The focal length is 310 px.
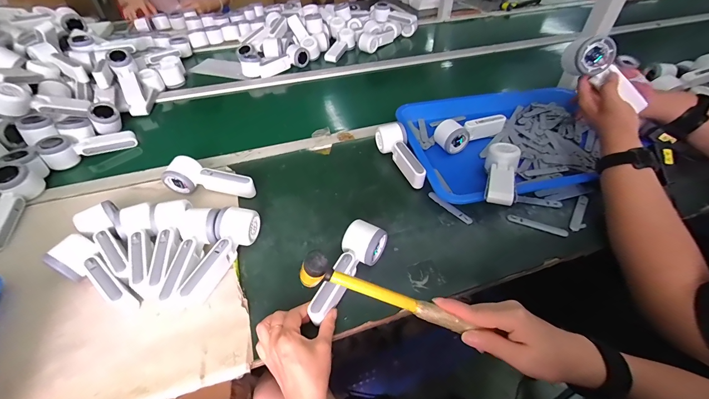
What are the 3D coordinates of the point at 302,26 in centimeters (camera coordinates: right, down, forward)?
(-17.8, -59.1, 106.0)

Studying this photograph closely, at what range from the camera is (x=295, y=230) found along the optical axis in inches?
21.51

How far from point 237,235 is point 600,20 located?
964 millimetres

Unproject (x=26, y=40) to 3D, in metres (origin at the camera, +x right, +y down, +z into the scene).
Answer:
(-0.856, -0.414, 0.809)

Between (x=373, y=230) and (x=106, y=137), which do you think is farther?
(x=106, y=137)

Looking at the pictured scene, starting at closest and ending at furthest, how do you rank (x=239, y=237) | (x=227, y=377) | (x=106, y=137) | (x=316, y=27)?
(x=227, y=377) → (x=239, y=237) → (x=106, y=137) → (x=316, y=27)

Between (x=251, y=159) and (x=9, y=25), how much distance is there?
2.535ft

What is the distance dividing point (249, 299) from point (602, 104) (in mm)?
643

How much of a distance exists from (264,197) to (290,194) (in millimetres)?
49

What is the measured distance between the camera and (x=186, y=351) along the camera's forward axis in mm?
407

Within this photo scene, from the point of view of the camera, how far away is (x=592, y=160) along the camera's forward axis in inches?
25.29

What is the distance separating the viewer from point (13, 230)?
0.531 metres

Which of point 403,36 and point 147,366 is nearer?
point 147,366

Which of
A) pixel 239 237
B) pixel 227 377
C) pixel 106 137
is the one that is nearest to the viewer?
pixel 227 377

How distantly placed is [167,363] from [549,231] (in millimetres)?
611

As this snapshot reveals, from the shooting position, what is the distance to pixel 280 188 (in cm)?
61.1

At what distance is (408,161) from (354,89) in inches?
57.07

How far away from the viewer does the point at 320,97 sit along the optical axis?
2057 mm

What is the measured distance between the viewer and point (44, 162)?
0.640 m

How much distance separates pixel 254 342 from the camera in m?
0.413

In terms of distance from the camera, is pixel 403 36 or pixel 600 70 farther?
pixel 403 36

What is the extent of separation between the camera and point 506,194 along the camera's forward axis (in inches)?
20.11

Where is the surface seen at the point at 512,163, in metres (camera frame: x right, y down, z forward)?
(0.293, -0.066, 0.574)
